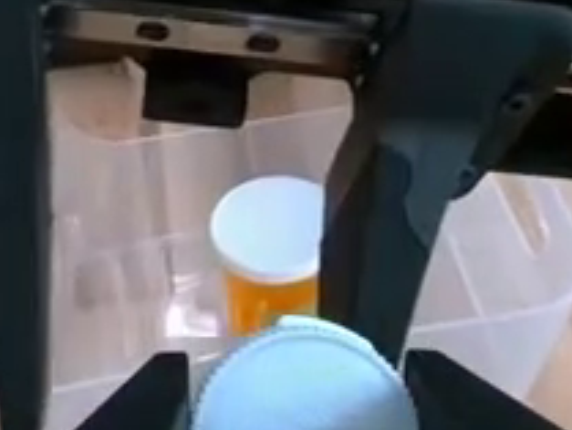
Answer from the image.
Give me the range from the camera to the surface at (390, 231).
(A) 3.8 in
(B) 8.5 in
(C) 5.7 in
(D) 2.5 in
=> (C) 5.7 in
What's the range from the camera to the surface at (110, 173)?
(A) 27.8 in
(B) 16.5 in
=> (B) 16.5 in
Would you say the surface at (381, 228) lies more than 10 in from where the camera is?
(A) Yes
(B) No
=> (B) No
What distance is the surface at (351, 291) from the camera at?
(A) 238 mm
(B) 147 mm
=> (B) 147 mm
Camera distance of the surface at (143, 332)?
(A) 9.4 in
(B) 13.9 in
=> (B) 13.9 in
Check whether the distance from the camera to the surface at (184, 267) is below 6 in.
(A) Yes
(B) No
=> (B) No
